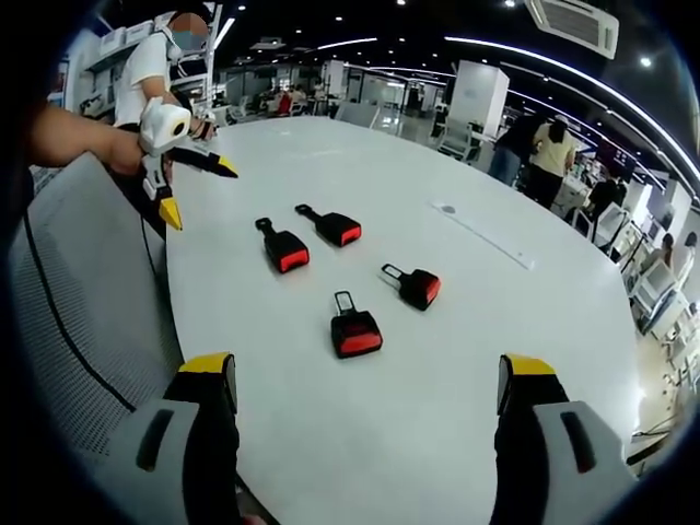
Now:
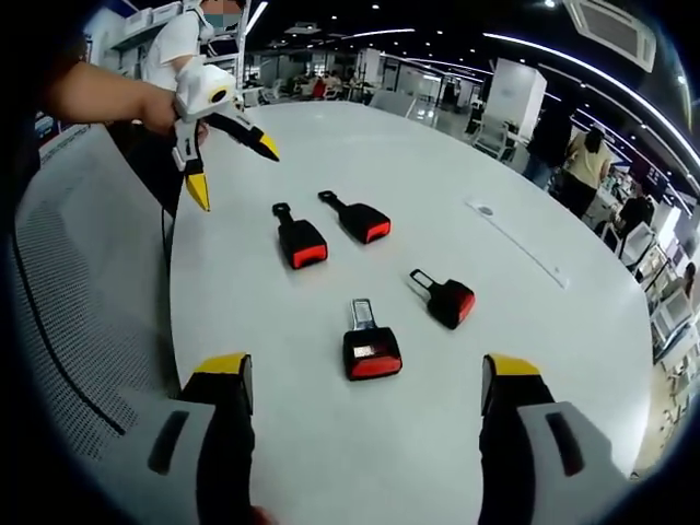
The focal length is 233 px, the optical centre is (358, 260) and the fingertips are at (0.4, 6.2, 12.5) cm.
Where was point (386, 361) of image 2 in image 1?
[369, 337]
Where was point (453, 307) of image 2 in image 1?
[421, 292]
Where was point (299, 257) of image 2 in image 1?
[285, 262]
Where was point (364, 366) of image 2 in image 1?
[351, 343]
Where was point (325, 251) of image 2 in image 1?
[307, 255]
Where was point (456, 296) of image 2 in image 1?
[423, 283]
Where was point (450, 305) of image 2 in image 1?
[419, 291]
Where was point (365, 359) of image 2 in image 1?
[351, 337]
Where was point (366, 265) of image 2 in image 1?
[343, 264]
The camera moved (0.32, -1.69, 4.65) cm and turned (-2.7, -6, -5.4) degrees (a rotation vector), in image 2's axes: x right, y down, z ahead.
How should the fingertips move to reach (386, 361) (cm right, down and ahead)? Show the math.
In image 1: (369, 337)
Lens distortion: too large to triangulate
Depth ~ 19.2 cm
Right of the camera ~ 2.5 cm
Down from the camera ~ 9.0 cm
Offset = (right, down, depth) - fingertips = (2.5, 9.0, 19.2) - (0.4, 6.2, 12.5) = (2.1, 2.8, 6.7) cm
Between the fingers? no
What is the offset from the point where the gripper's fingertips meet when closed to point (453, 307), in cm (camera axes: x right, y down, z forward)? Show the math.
In image 1: (421, 292)
Lens distortion: too large to triangulate
Depth ~ 24.5 cm
Right of the camera ~ 10.8 cm
Down from the camera ~ 5.4 cm
Offset = (right, down, depth) - fingertips = (10.8, 5.4, 24.5) - (0.4, 6.2, 12.5) = (10.4, -0.8, 12.0) cm
Between the fingers? no
